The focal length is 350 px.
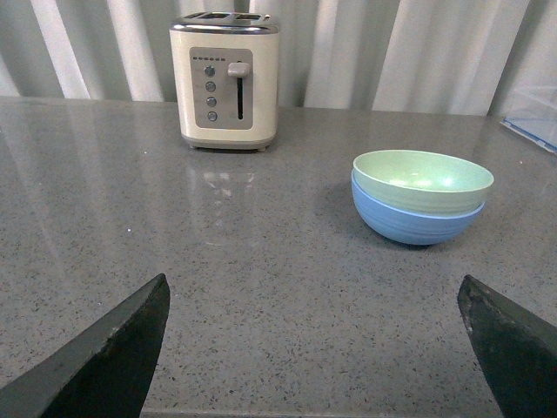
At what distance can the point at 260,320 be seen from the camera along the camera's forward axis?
10.78 inches

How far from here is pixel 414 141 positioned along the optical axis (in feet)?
2.084

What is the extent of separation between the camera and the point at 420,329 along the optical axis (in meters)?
0.272

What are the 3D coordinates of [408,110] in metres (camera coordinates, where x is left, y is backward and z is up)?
(-0.297, -0.789, 0.237)

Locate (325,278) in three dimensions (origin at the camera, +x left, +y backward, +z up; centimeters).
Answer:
(-4.3, -31.7, -5.8)

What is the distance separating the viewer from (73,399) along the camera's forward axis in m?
0.061

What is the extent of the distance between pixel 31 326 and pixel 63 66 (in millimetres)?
695

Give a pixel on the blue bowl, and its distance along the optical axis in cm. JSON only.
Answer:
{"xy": [417, 221], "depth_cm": 31.1}

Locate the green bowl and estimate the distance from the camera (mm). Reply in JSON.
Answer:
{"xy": [422, 176], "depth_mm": 408}

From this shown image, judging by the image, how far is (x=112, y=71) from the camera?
77.3cm

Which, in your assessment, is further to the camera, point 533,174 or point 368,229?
point 533,174

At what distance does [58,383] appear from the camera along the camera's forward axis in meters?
0.061

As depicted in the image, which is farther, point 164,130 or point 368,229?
point 164,130

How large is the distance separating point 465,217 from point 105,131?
23.29 inches

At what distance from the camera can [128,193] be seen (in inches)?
17.07

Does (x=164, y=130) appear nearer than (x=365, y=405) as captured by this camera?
No

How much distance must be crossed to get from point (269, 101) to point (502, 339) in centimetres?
47.4

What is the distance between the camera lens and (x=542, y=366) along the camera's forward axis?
2.85 inches

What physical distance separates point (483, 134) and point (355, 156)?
12.60 inches
